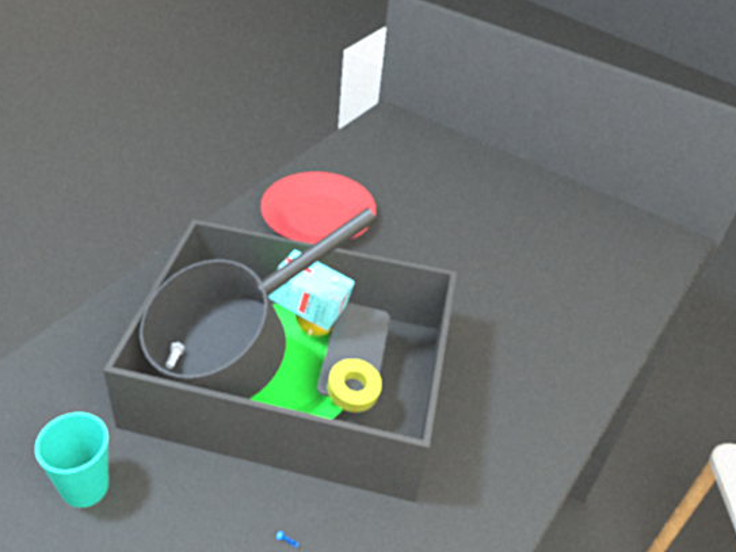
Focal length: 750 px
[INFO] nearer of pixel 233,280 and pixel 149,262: pixel 233,280
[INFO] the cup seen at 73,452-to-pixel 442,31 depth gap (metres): 0.555
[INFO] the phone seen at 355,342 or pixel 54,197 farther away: pixel 54,197
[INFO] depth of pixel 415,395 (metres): 1.072
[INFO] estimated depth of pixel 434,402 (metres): 0.920
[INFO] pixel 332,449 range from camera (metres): 0.917
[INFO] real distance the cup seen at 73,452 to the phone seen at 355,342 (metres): 0.391
